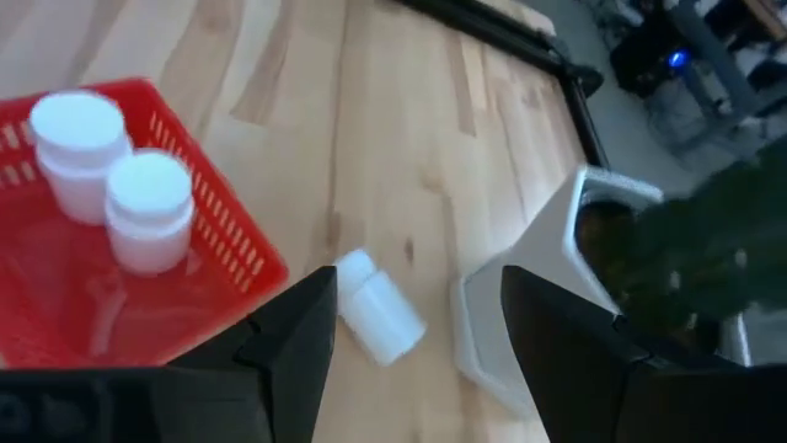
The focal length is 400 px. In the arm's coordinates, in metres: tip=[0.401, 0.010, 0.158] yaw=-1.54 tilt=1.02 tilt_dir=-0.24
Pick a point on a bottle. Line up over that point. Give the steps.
Bottle: pixel (149, 209)
Spot straight below the gripper: (297, 398)
Offset right in the picture ~ -0.093 m
Offset up in the picture ~ 0.061 m
Picture right, in the arm's axes = (cos(yaw), sin(yaw)) = (cos(-1.54), sin(-1.54)) = (0.031, -1.000)
Picture up, in the arm's axes = (-sin(yaw), cos(yaw)) = (1.000, 0.031)
Move = offset right * picture right + offset up * picture up = -0.093 * (0.031, -1.000) + 0.061 * (1.000, 0.031) = (0.058, 0.095) m
New position = tip + move = (0.401, 0.010) + (0.058, 0.095) = (0.459, 0.105) m
Length of the move = sqrt(0.058**2 + 0.095**2) = 0.111 m
Lined up already (within 0.02 m)? 0.111 >= 0.02, so no
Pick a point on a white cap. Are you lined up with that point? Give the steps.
White cap: pixel (378, 313)
Spot straight below the gripper: (297, 398)
Offset right in the picture ~ 0.037 m
Offset up in the picture ~ 0.047 m
Picture right, in the arm's axes = (cos(yaw), sin(yaw)) = (cos(-1.54), sin(-1.54)) = (0.031, -1.000)
Picture up, in the arm's axes = (-sin(yaw), cos(yaw)) = (1.000, 0.031)
Move = offset right * picture right + offset up * picture up = 0.037 * (0.031, -1.000) + 0.047 * (1.000, 0.031) = (0.048, -0.036) m
New position = tip + move = (0.401, 0.010) + (0.048, -0.036) = (0.449, -0.026) m
Length of the move = sqrt(0.048**2 + (-0.036)**2) = 0.060 m
Lined up (within 0.02 m)? 0.060 >= 0.02, so no
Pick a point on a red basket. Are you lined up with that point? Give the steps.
Red basket: pixel (89, 315)
Spot straight below the gripper: (297, 398)
Offset right in the picture ~ -0.117 m
Offset up in the picture ~ 0.031 m
Picture right, in the arm's axes = (cos(yaw), sin(yaw)) = (cos(-1.54), sin(-1.54)) = (0.031, -1.000)
Picture up, in the arm's axes = (-sin(yaw), cos(yaw)) = (1.000, 0.031)
Move = offset right * picture right + offset up * picture up = -0.117 * (0.031, -1.000) + 0.031 * (1.000, 0.031) = (0.027, 0.118) m
New position = tip + move = (0.401, 0.010) + (0.027, 0.118) = (0.428, 0.128) m
Length of the move = sqrt(0.027**2 + 0.118**2) = 0.121 m
Lined up (within 0.02 m)? 0.121 >= 0.02, so no
